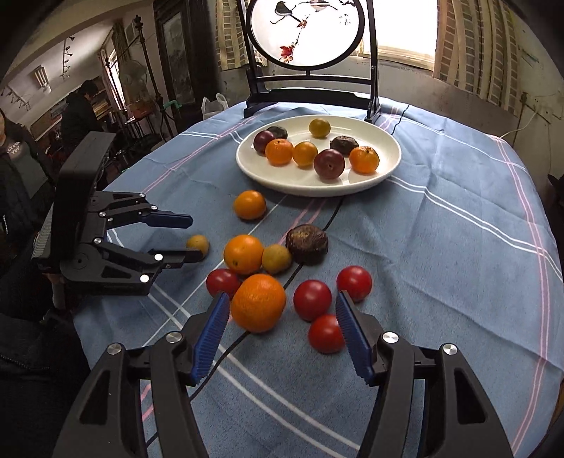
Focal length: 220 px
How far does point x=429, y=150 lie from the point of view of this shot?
Estimated at 12.9 in.
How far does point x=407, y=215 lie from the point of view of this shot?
Estimated at 9.0 in.
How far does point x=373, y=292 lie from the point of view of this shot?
Estimated at 6.9 in.
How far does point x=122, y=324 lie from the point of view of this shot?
Estimated at 6.7 in.
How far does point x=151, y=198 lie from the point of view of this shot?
Estimated at 12.6 in.
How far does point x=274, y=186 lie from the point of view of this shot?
Estimated at 9.6 in.
